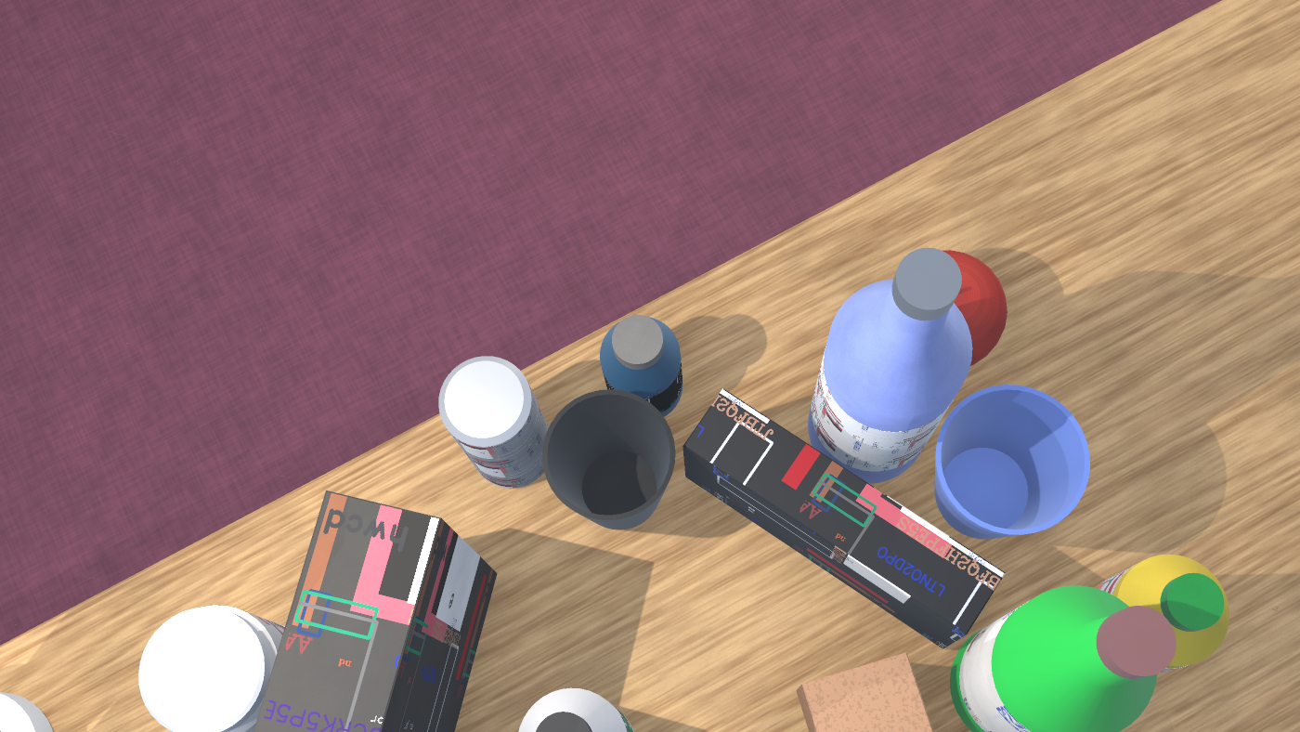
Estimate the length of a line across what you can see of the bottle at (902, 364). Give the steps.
True span ≈ 7.4 cm
Edges: (832, 321), (954, 396)
Span in the image = sqrt((954 - 832)^2 + (396 - 321)^2) = 143 px
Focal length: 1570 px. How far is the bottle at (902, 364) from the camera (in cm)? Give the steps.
Depth = focal length * true span / span in the image = 1570 * 7.4 / 143 = 81.2 cm
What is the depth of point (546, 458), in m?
0.901
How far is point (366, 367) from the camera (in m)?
1.753
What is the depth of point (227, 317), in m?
1.775
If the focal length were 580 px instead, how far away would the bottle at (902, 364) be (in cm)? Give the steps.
Depth = focal length * true span / span in the image = 580 * 7.4 / 143 = 30.0 cm
